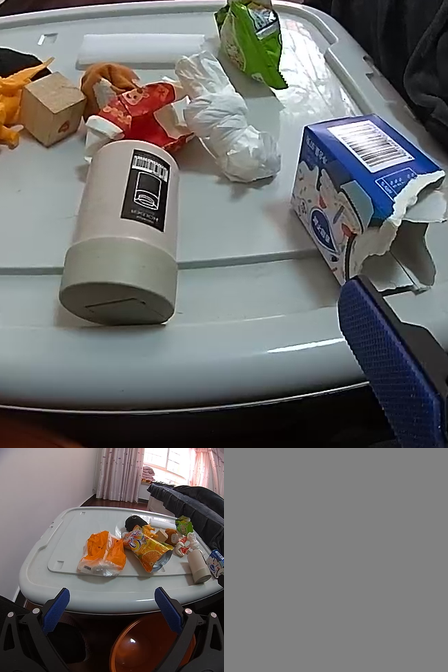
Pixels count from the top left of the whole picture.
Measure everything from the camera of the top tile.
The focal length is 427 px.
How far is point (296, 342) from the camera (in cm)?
17.6
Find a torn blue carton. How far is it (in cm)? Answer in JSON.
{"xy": [363, 194], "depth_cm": 17.0}
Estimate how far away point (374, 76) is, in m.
0.355
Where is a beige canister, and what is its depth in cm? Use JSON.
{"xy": [126, 229], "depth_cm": 17.1}
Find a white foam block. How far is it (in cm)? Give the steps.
Location: (142, 49)
Edge pixels: (78, 52), (200, 52)
Span in pixels = 200 − 78 = 122 px
True span ≈ 11.5 cm
Distance from the camera = focal length × true span / span in pixels = 427 × 11.5 / 122 = 40.2 cm
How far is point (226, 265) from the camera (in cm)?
21.6
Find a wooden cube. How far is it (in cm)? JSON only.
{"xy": [54, 105], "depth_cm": 28.8}
